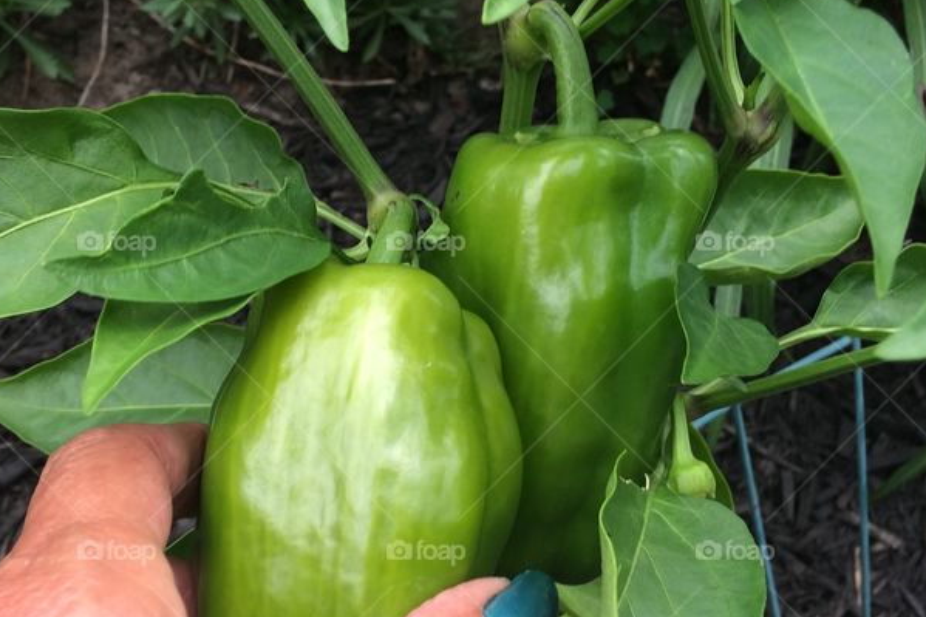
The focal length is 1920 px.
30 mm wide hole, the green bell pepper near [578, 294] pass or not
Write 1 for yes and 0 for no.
0

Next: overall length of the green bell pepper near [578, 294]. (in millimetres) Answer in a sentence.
The estimate for the length of the green bell pepper near [578, 294] is 128 mm.

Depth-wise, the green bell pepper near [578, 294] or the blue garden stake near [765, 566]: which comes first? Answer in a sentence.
Between the green bell pepper near [578, 294] and the blue garden stake near [765, 566], the one more in the foreground is the green bell pepper.

